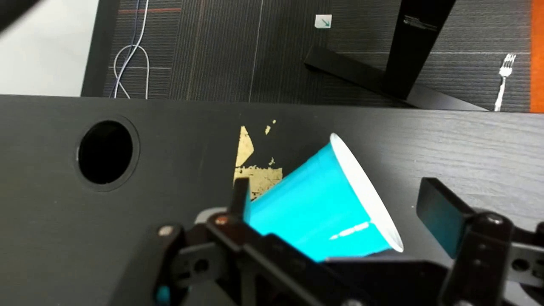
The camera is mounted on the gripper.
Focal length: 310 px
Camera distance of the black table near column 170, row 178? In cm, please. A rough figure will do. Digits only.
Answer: 33
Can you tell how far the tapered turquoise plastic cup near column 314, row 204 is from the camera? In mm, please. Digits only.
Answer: 194
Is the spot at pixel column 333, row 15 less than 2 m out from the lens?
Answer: Yes
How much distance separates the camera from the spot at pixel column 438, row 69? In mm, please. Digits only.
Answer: 1002
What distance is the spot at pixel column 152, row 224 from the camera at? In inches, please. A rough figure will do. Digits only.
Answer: 13
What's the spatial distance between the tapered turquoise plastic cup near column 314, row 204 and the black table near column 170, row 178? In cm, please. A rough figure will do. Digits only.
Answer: 19
